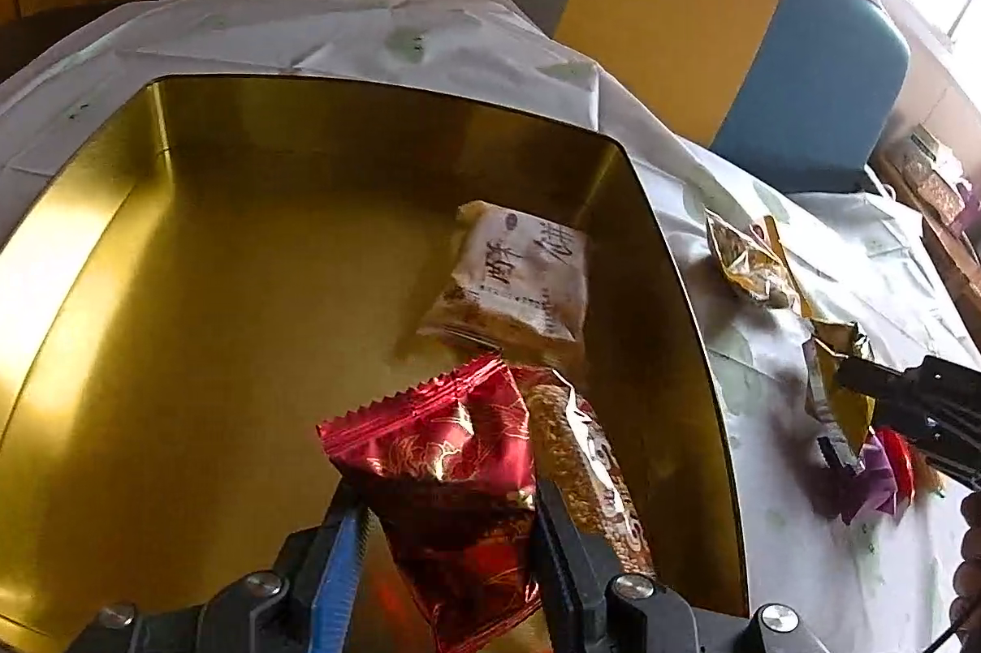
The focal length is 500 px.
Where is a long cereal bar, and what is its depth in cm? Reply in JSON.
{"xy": [594, 483], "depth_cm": 15.9}
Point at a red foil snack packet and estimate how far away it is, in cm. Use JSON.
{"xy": [452, 491], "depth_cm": 9.5}
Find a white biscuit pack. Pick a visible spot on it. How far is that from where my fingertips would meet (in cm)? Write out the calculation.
Where the fingertips would meet: at (447, 489), depth ≈ 13.1 cm
White biscuit pack: at (517, 289), depth ≈ 21.5 cm
Forward = object depth - fingertip depth = 21.5 - 13.1 = 8.4 cm
Right of the fingertips ≈ 3.0 cm
Down from the fingertips ≈ -6.5 cm
Total distance = √(forward² + right² + down²) = √(8.4² + 3.0² + (-6.5)²) = 11.0 cm
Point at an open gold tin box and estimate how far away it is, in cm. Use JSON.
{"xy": [71, 329], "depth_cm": 17.5}
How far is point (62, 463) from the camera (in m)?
0.145
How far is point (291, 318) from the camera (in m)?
0.204
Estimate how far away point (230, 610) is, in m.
0.067
